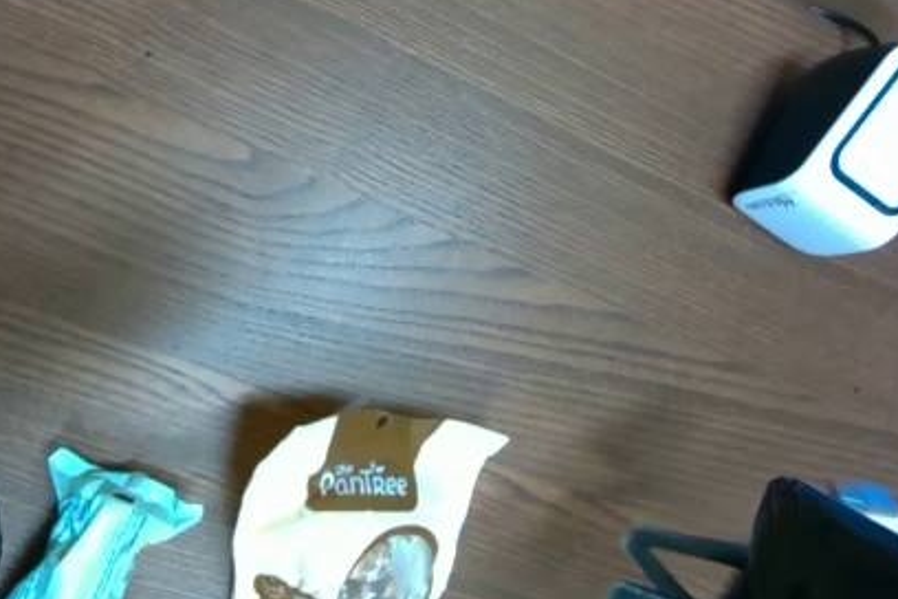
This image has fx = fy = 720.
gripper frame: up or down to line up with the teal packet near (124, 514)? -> down
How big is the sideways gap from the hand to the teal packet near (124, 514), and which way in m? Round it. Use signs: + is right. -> -0.12
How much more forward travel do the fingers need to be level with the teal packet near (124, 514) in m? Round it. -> 0.19
